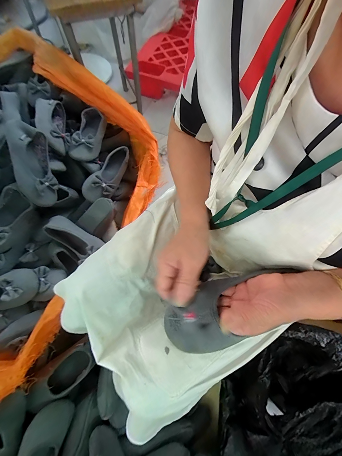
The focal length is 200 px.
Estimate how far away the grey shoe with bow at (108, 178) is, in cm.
69.7
